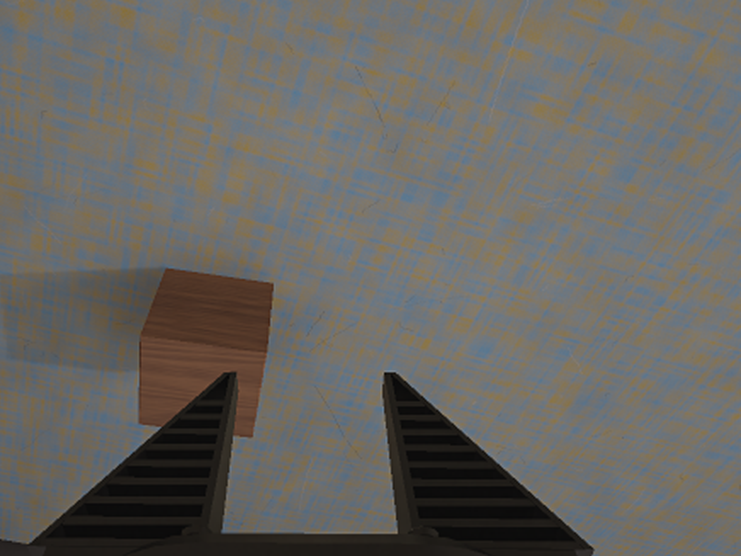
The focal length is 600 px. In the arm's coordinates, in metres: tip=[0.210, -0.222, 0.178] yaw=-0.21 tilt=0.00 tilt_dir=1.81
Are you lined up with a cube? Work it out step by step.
Cube: at (203, 344)
Going straight down, the gripper lands at: (311, 195)
Error right in the picture ~ -0.038 m
Error up in the picture ~ -0.037 m
Picture right, in the arm's axes = (cos(yaw), sin(yaw)) = (cos(-0.21), sin(-0.21)) = (0.978, -0.208)
Picture up, in the arm's axes = (-sin(yaw), cos(yaw)) = (0.208, 0.978)
Move = error right * picture right + error up * picture up = -0.038 * (0.978, -0.208) + (-0.037) * (0.208, 0.978) = (-0.045, -0.028) m
New position = tip + move = (0.210, -0.222) + (-0.045, -0.028) = (0.165, -0.250) m
Distance to move = sqrt((-0.045)**2 + (-0.028)**2) = 0.053 m
Lined up (within 0.02 m)? 0.053 >= 0.02, so no
